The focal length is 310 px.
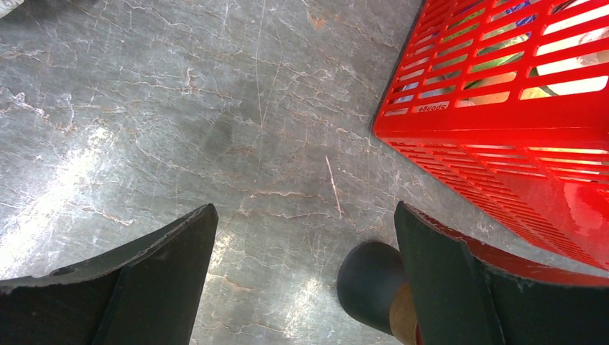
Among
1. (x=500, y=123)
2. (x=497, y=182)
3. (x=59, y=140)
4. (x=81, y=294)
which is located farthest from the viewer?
(x=497, y=182)

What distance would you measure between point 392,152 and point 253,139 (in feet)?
0.552

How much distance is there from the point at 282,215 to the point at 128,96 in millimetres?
165

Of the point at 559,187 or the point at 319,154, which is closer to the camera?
the point at 559,187

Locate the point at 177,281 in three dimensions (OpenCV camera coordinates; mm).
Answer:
(-45, 37, 105)

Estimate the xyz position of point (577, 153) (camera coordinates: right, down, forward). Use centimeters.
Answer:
(15.1, -1.1, 17.3)

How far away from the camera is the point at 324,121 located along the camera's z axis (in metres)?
0.319

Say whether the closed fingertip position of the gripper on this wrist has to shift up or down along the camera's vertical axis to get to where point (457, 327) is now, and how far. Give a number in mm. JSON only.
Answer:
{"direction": "down", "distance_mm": 26}

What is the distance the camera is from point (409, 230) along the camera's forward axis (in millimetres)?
129

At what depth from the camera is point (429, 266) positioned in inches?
4.27

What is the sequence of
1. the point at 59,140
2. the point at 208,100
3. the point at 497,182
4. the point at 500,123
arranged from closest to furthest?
the point at 500,123 < the point at 59,140 < the point at 208,100 < the point at 497,182

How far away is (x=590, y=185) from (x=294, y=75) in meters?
0.246

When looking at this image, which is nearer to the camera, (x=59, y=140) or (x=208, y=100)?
(x=59, y=140)

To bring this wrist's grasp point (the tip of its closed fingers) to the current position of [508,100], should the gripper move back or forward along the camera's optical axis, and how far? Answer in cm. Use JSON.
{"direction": "forward", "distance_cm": 4.6}

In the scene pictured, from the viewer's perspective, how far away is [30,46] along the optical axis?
209mm

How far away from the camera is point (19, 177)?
210 mm

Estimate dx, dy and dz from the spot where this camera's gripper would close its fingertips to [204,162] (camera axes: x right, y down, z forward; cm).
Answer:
(-8.9, -2.8, 11.7)

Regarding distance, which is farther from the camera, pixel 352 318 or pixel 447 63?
pixel 352 318

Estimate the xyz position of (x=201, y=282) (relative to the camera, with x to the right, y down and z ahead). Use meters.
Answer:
(-0.045, 0.046, 0.129)

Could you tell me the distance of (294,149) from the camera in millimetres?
305

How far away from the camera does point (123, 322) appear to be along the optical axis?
2.92 inches

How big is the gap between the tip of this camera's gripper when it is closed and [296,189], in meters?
0.160

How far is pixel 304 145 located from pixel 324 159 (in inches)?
1.04

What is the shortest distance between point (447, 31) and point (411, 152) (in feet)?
0.396

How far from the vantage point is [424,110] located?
274 millimetres

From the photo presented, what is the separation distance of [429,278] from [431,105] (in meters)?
0.197

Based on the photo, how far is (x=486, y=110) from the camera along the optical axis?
0.680 ft
